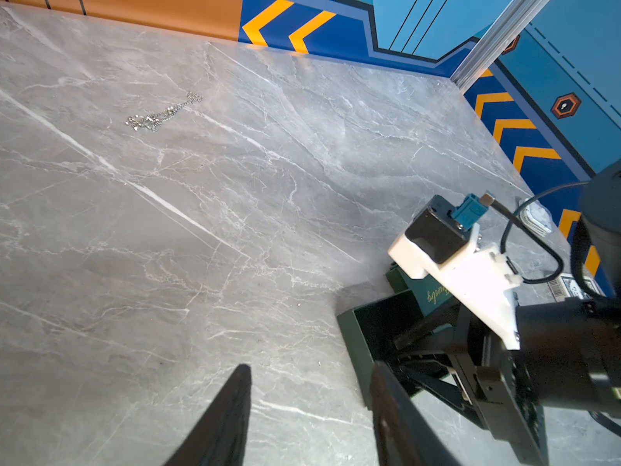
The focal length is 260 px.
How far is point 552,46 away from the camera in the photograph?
1.768 feet

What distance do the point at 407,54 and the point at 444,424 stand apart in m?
0.652

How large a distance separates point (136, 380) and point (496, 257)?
0.271 metres

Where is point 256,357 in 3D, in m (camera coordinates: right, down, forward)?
(-0.046, 0.100, 0.226)

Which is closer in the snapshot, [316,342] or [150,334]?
[150,334]

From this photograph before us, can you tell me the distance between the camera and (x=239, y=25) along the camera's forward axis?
0.418 m

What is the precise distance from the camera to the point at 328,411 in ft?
0.750

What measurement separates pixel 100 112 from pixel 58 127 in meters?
0.039

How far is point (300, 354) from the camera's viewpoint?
240mm

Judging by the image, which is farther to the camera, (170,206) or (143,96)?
(143,96)

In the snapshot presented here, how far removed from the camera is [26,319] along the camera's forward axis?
18.5cm

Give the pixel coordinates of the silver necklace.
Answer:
(164, 115)

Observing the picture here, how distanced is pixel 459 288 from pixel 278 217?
7.45 inches

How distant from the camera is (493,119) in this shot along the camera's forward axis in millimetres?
652

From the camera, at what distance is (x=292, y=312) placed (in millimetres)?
253

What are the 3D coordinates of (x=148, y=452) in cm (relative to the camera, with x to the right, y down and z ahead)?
(-10.9, 13.8, 17.8)

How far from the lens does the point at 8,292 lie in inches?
7.36

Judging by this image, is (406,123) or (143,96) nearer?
(143,96)
